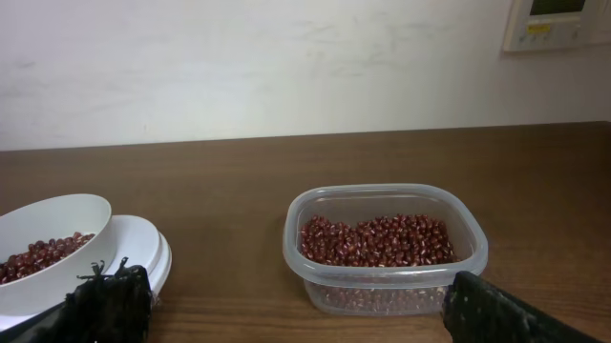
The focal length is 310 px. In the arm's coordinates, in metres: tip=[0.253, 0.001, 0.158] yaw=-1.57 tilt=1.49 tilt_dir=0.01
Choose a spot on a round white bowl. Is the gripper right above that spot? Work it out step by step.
Round white bowl: pixel (60, 215)
Spot straight below the gripper: below the picture
Offset right in the picture ≈ -0.261 m
Offset up in the picture ≈ 0.184 m
Picture right, in the arm's axes = (cos(yaw), sin(yaw)) = (cos(-1.57), sin(-1.57)) = (0.001, -1.000)
Picture up, in the arm's axes = (-sin(yaw), cos(yaw)) = (1.000, 0.001)
Move = offset right · picture right + offset up · picture up = -0.261 · (0.001, -1.000) + 0.184 · (1.000, 0.001) = (0.184, 0.261) m
Target = tip + move = (0.253, 0.001) + (0.184, 0.261) = (0.437, 0.262) m
Length of the move = √(0.184² + 0.261²) = 0.319 m
Lined up (within 0.02 m)? 0.319 ≥ 0.02, so no
